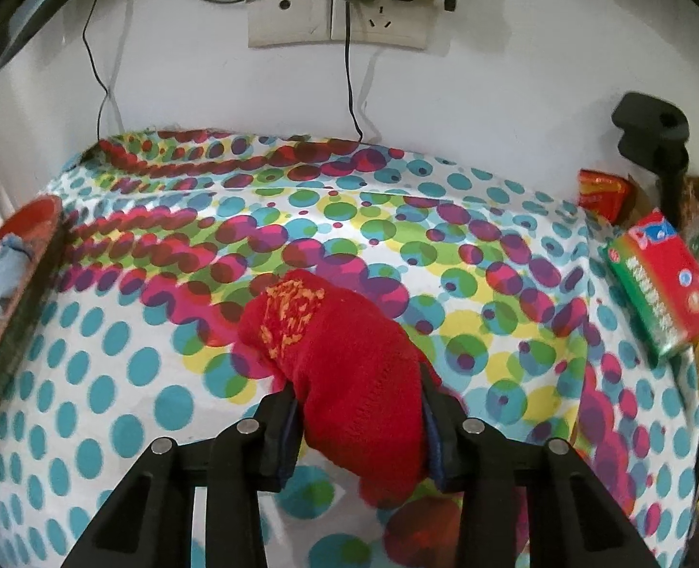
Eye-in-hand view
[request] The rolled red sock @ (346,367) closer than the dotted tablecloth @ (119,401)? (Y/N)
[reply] Y
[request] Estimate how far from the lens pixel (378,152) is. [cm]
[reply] 26.9cm, roughly.
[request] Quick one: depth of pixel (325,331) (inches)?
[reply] Approximately 3.8in.
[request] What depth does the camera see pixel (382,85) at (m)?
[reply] Its depth is about 0.231m.
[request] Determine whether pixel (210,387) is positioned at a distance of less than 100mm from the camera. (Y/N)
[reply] N
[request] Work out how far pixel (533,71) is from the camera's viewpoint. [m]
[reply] 0.177m.
